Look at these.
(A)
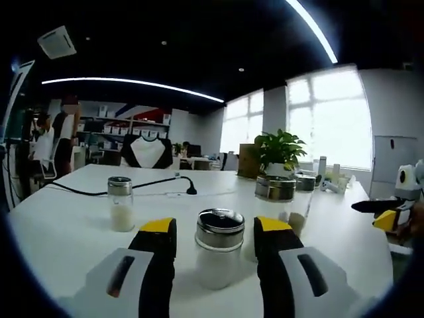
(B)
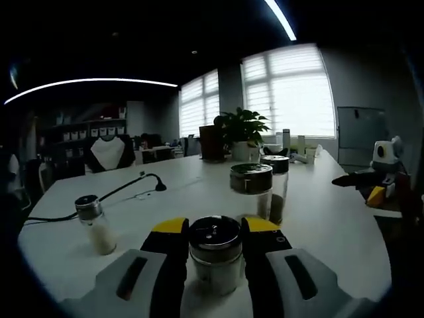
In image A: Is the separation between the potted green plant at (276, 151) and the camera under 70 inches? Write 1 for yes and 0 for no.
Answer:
1
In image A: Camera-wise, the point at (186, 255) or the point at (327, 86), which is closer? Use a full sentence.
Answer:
Depth-wise, of the point at (186, 255) and the point at (327, 86), the nearer is the point at (186, 255).
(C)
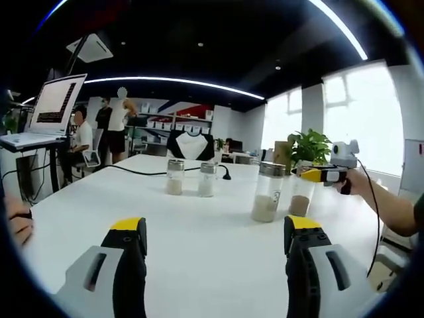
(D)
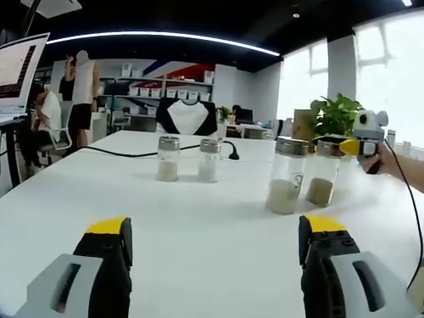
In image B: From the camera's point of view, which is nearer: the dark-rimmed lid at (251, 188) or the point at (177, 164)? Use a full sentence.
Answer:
Depth-wise, of the dark-rimmed lid at (251, 188) and the point at (177, 164), the nearer is the dark-rimmed lid at (251, 188).
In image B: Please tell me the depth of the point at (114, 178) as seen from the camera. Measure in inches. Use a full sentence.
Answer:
The distance between the lens and the point at (114, 178) is 22.2 inches.
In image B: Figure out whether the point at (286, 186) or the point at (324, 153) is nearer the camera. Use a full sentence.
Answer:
Between the point at (324, 153) and the point at (286, 186), the one that comes first in depth is the point at (286, 186).
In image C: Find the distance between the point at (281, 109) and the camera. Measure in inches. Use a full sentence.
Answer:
From the lens, the point at (281, 109) is about 132.5 inches away.
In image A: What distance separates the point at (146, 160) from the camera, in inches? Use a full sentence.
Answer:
The point at (146, 160) has a depth from the camera of 42.1 inches.
